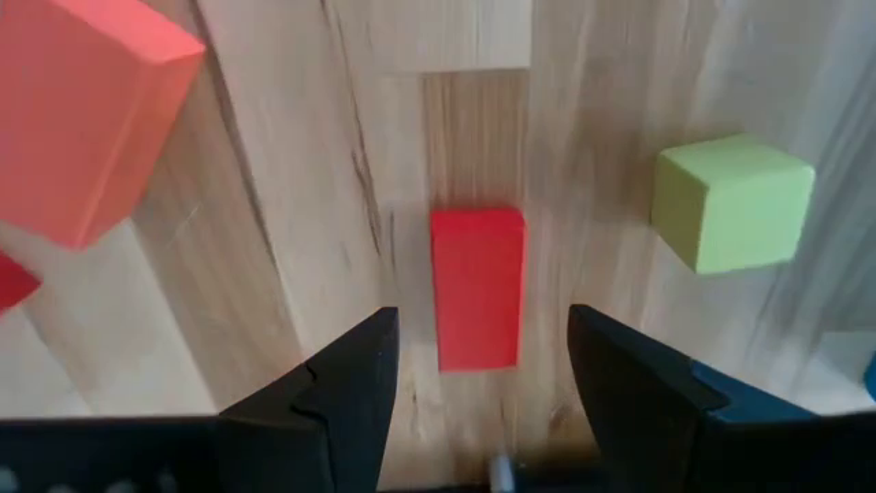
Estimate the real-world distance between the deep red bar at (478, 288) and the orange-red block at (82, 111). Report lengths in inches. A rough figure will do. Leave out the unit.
5
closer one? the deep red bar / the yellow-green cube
yellow-green cube
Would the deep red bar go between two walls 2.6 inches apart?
yep
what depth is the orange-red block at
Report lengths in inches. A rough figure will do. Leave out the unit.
4
